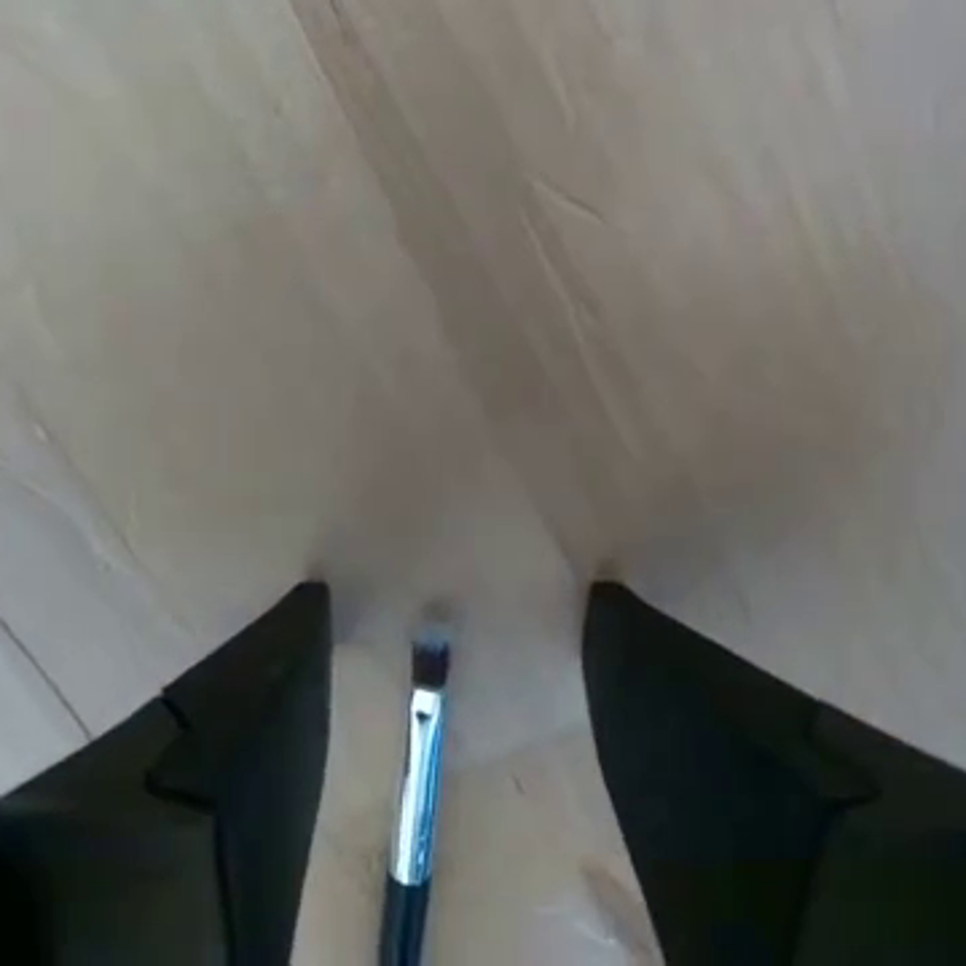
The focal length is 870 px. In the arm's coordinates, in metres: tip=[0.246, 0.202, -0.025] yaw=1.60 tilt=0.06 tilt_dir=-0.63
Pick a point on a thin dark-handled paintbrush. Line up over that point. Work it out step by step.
Thin dark-handled paintbrush: at (417, 782)
Going straight down, the gripper lands at: (469, 624)
Offset right in the image ~ -0.006 m
Offset up in the image ~ -0.013 m
Image right, in the arm's axes = (cos(yaw), sin(yaw)) = (cos(1.60), sin(1.60)) = (-0.029, 1.000)
Image up, in the arm's axes = (-sin(yaw), cos(yaw)) = (-1.000, -0.029)
Move = offset right * image right + offset up * image up = -0.006 * (-0.029, 1.000) + (-0.013) * (-1.000, -0.029) = (0.013, -0.006) m
Target = tip + move = (0.246, 0.202) + (0.013, -0.006) = (0.259, 0.196) m
Distance to move = sqrt(0.013**2 + (-0.006)**2) = 0.014 m
Lined up already (within 0.02 m)? 0.014 < 0.02, so yes
